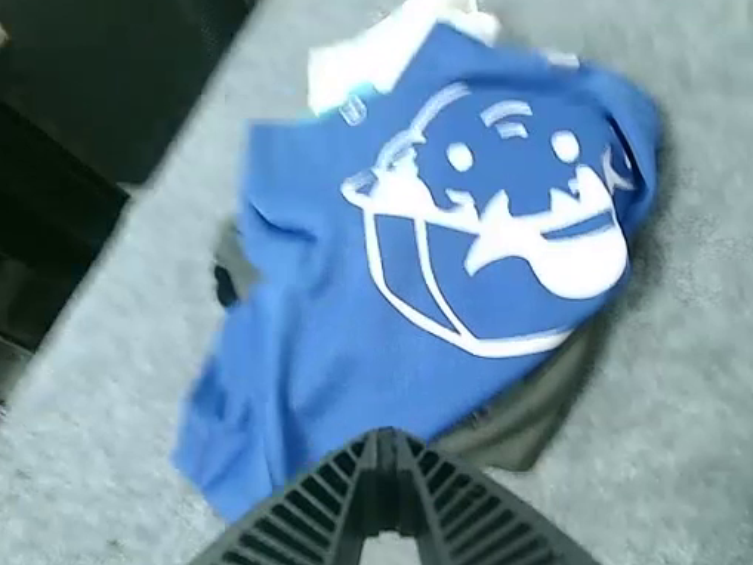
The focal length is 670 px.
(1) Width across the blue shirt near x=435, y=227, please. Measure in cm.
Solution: 23.1 cm
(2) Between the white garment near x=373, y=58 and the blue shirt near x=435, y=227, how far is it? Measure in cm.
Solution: 15.3 cm
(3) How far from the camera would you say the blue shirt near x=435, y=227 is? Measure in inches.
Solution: 10.3 in
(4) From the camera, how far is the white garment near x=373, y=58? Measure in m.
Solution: 0.366 m
